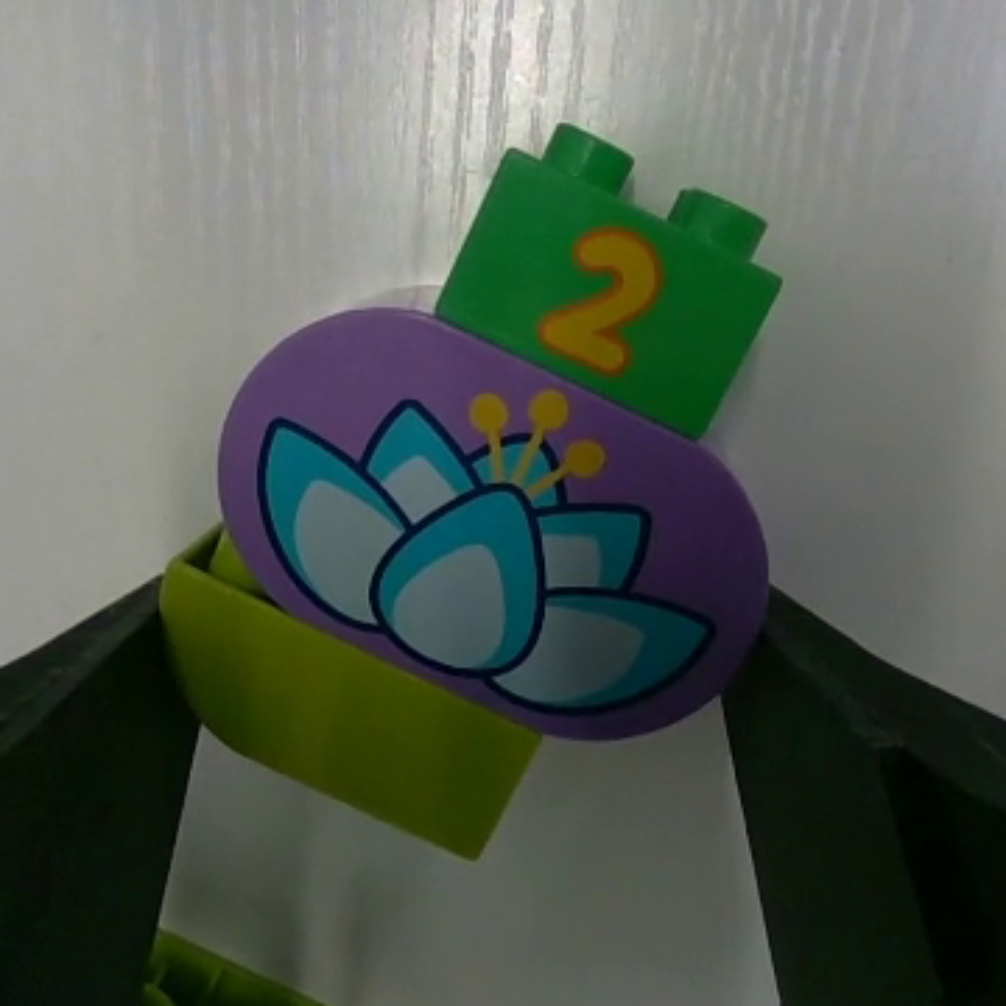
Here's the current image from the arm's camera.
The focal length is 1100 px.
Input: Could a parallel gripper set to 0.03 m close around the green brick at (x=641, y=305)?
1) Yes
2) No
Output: 1
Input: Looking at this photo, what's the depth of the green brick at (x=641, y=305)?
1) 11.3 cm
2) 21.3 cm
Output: 1
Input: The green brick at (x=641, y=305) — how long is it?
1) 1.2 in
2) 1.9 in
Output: 1
